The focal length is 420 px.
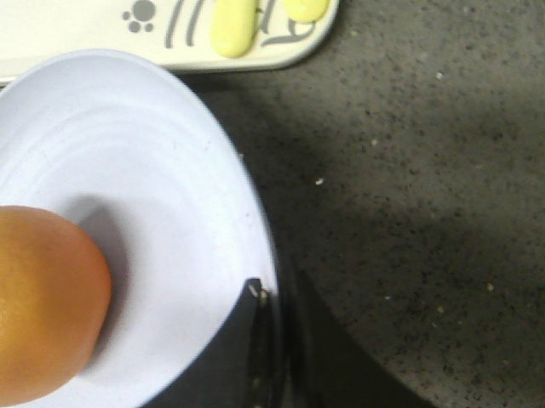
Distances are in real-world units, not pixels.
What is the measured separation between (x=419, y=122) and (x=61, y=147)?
165mm

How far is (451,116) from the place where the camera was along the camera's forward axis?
186mm

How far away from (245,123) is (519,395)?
166mm

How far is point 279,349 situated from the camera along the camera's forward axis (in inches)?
3.87

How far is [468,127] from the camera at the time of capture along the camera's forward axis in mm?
184

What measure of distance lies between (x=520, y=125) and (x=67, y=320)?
194mm

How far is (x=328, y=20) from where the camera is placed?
19.3 cm

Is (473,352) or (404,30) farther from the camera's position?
(404,30)

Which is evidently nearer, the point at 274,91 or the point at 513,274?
the point at 513,274

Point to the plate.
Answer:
[154, 213]

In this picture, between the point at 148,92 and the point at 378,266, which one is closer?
the point at 148,92

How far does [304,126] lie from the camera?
20.2 cm

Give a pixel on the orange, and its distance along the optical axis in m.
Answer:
(43,307), 0.142 m

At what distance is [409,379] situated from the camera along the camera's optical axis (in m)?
0.178

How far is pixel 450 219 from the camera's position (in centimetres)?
18.1

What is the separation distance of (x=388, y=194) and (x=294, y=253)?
51mm

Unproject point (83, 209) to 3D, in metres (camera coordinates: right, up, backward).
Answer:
(-0.085, -0.007, -0.192)

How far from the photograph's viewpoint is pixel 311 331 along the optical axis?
8.3 cm

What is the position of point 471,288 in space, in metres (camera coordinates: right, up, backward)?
(0.084, -0.039, -0.176)
